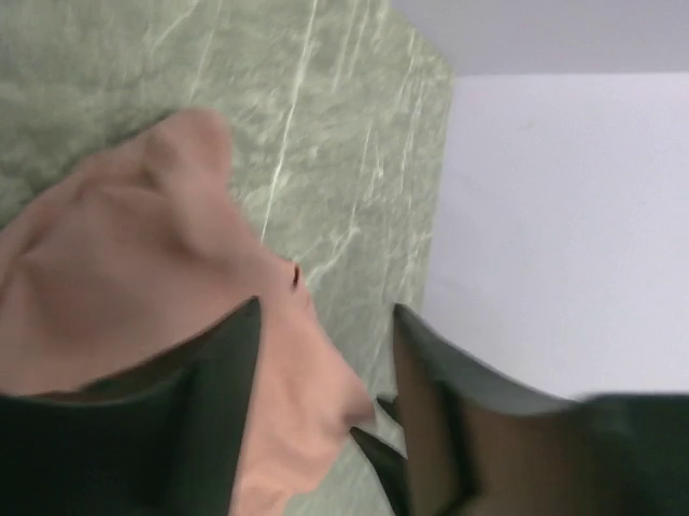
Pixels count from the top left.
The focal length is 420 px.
**How far does the camera sit from the surface at [579, 156]?**
0.524 m

**Range to the surface at [265, 171]?**
0.256 m

**Say the depth of the surface at [649, 204].**
0.496 m

**Would you say the surface at [432, 84] sits under 1 m away from the camera? True or false?**
true

**Estimate the camera's range to the surface at [600, 97].**
0.506 m

**Looking at this photo, what's the depth of the surface at [565, 258]?**
0.546 m

**How far off is the surface at [466, 118] from whoever took this picture?**
0.583 m

